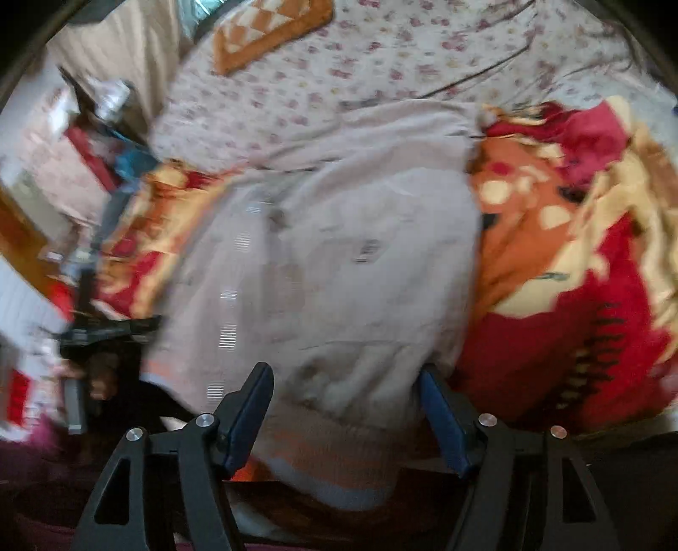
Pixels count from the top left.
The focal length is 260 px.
The distance from the camera to the beige jacket seen at (339, 271) comes out to 18 centimetres.
From the lens, the point at (308, 76) is about 44 centimetres away.
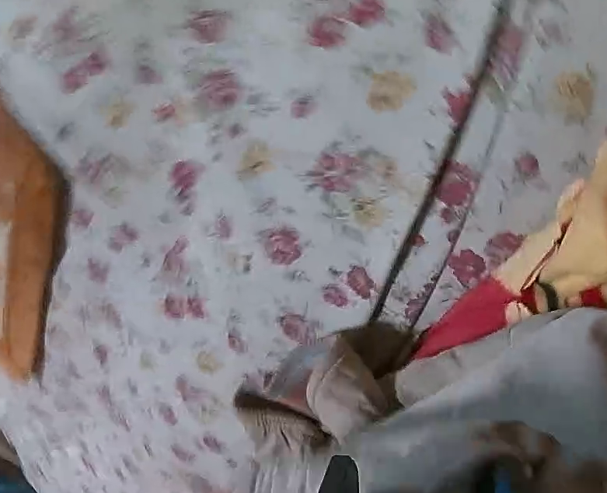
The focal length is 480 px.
The distance from the camera to the point at (574, 278) comes out to 18 centimetres.
From the lens, the ribbed cuff seen at (280, 427) is about 34 centimetres away.
